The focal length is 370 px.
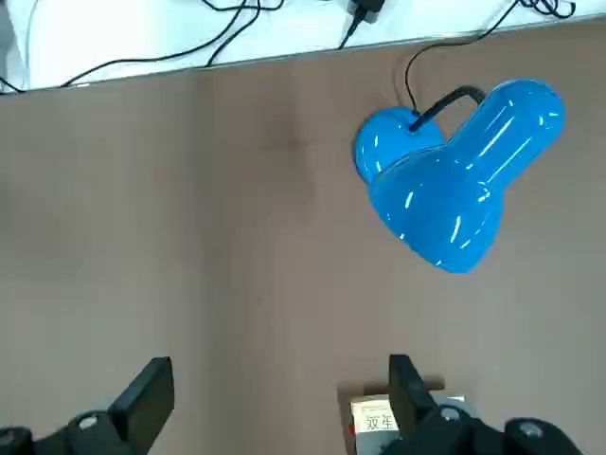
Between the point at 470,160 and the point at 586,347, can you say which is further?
the point at 586,347

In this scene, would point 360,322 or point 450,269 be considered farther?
point 360,322

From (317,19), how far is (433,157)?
1.389 feet

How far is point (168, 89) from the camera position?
0.59m

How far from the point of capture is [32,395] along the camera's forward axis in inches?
23.19

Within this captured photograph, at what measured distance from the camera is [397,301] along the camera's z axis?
0.58 metres

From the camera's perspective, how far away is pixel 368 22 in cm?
58.1

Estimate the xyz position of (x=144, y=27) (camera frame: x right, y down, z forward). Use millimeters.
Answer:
(-261, -330, 594)

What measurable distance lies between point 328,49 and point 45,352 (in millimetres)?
668

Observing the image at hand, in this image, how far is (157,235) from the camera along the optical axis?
23.12 inches

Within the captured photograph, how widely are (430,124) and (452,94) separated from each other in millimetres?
160

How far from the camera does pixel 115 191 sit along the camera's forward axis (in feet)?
1.93

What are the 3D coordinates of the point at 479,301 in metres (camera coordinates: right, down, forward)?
(0.275, 0.114, 0.572)

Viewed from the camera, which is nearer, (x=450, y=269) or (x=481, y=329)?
(x=450, y=269)

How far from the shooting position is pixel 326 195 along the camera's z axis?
1.901 ft

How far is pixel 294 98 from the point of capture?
0.58 m

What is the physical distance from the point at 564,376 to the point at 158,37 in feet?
2.77
